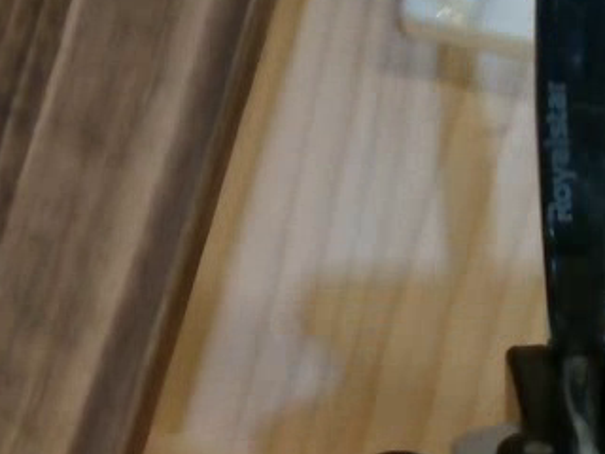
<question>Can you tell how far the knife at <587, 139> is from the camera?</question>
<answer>Approx. 0.169 m</answer>
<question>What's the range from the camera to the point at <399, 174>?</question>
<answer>Approx. 0.393 m</answer>
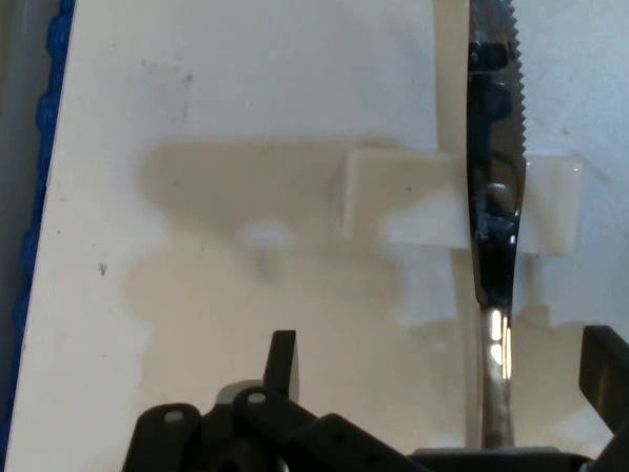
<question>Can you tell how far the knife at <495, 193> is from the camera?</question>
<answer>Approx. 0.202 m</answer>
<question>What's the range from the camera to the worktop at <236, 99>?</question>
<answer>Approx. 0.225 m</answer>
